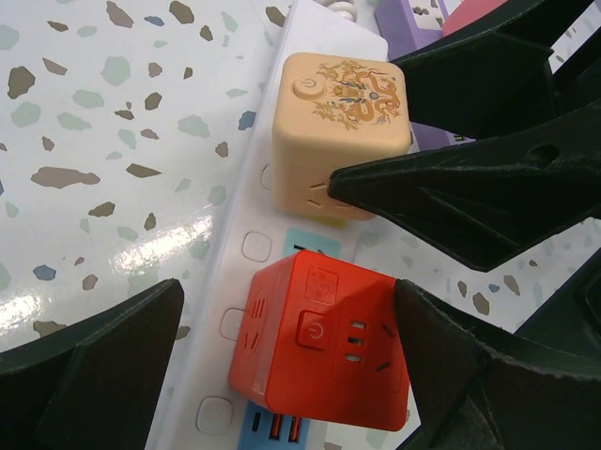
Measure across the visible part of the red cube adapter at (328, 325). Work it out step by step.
Physical span ~ 5.7 cm
Endpoints: (314, 418), (339, 260)
Apparent span = sqrt((339 - 314)**2 + (418 - 260)**2) = 160 px
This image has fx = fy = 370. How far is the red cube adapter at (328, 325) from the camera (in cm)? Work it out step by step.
Distance = focal length * physical span / apparent span = 370 * 5.7 / 160 = 13.2 cm
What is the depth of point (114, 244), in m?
0.20
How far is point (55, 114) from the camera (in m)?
0.20
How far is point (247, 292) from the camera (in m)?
0.19
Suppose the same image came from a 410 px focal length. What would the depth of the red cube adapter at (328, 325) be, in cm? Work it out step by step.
Distance = focal length * physical span / apparent span = 410 * 5.7 / 160 = 14.6 cm
